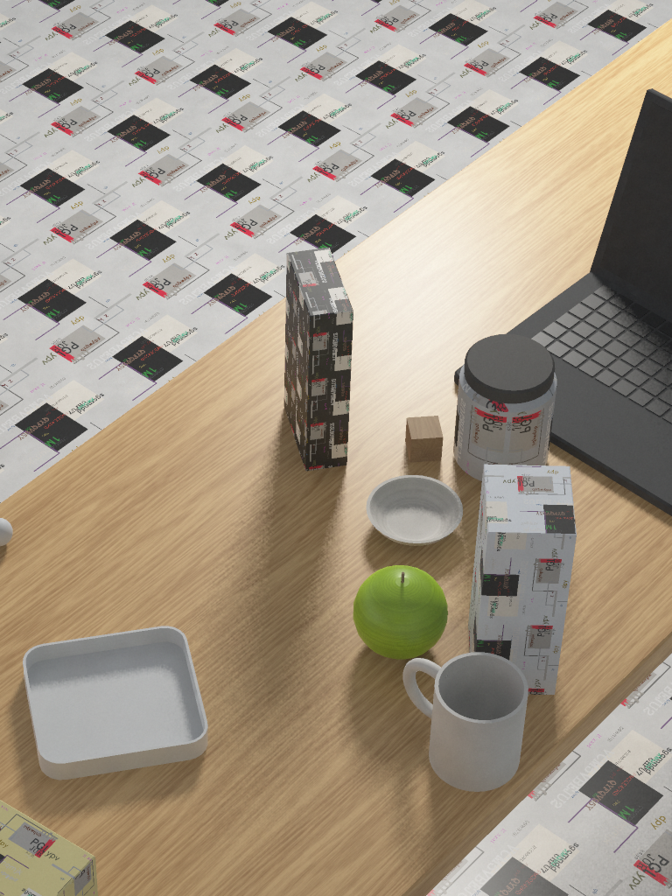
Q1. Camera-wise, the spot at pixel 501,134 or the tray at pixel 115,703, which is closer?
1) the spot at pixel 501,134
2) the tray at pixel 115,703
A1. 2

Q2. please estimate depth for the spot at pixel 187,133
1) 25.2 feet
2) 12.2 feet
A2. 2

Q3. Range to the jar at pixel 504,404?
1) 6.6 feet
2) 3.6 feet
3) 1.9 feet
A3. 1

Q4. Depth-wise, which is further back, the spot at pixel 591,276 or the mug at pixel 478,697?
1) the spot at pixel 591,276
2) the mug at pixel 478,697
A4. 1

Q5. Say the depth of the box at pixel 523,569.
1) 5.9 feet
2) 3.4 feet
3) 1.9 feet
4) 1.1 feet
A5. 1

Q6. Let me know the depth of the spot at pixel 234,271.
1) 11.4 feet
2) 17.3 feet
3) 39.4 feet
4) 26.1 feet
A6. 1

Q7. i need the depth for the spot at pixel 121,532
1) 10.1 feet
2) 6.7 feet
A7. 2

